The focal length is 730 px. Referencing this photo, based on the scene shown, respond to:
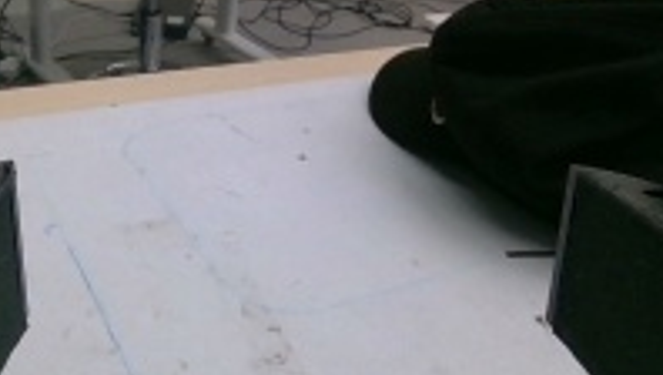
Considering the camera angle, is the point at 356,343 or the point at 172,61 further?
the point at 172,61

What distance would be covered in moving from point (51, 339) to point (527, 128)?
232mm

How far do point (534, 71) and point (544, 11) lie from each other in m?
0.035

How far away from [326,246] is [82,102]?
218mm

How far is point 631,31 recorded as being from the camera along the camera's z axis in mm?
388

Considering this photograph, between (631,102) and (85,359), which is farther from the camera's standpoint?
(631,102)

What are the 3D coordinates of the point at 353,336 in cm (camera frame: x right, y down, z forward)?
(0.7, 6.0, 29.8)

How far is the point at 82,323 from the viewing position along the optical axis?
27.6cm

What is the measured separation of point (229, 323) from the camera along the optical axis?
0.291 m

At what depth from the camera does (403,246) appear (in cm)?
35.7

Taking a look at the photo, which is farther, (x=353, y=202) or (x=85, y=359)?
(x=353, y=202)

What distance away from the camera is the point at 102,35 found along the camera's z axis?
223.5 centimetres

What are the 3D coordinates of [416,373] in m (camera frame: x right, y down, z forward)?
(0.031, 0.070, 0.286)

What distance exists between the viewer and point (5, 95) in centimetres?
46.7

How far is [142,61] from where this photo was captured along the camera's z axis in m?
1.553

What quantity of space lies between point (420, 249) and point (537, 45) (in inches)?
4.83

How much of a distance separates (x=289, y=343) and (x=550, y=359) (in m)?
0.104

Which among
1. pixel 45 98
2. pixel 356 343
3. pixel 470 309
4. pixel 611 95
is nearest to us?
pixel 356 343

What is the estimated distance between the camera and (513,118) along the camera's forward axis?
360 millimetres

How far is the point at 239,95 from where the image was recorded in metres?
0.474

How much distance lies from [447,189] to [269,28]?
215.3 cm

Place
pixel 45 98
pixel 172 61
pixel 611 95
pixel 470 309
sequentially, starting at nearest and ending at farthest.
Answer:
pixel 470 309 → pixel 611 95 → pixel 45 98 → pixel 172 61

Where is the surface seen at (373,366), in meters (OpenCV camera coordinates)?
(0.015, 0.068, 0.285)
